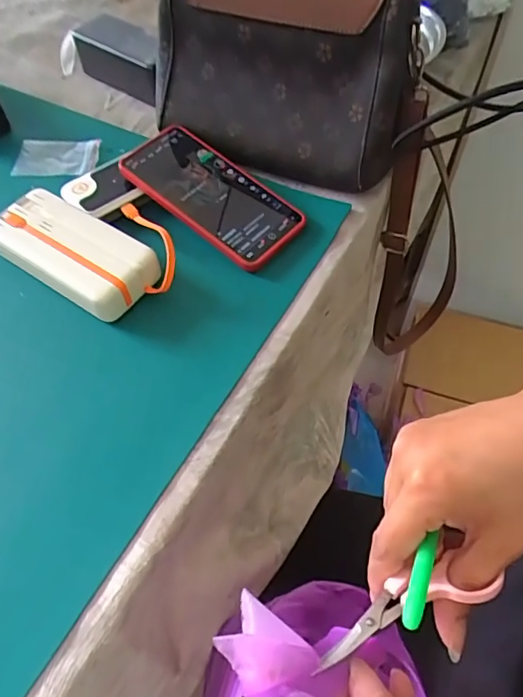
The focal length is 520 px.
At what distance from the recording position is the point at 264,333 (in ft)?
1.380

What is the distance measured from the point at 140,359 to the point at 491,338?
27.99 inches

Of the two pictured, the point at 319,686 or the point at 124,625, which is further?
the point at 124,625

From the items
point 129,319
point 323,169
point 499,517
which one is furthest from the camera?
point 323,169

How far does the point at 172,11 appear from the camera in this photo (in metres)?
0.441

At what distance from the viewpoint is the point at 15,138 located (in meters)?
0.549

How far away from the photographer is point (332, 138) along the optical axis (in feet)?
1.476

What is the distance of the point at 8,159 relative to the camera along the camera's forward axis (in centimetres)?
52.9

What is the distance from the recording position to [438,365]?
909mm

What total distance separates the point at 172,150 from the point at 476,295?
2.369ft

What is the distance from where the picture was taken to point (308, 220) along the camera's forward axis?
0.459 meters

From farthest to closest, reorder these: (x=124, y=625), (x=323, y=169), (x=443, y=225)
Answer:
1. (x=443, y=225)
2. (x=323, y=169)
3. (x=124, y=625)

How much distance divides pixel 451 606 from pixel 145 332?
0.281 m

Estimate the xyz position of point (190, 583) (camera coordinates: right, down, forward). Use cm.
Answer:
(-5.7, 18.6, 41.6)

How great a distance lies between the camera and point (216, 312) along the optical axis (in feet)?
1.383

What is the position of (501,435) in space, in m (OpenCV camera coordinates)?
(0.114, 0.042, 0.249)

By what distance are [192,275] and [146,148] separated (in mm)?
134

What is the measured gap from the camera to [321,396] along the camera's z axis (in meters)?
0.625

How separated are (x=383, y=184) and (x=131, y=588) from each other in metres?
0.391

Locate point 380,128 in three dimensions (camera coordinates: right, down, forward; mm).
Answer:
(97, -181, 430)

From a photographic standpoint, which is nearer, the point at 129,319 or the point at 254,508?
the point at 129,319

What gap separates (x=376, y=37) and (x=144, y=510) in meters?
0.407

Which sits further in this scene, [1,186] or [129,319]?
[1,186]
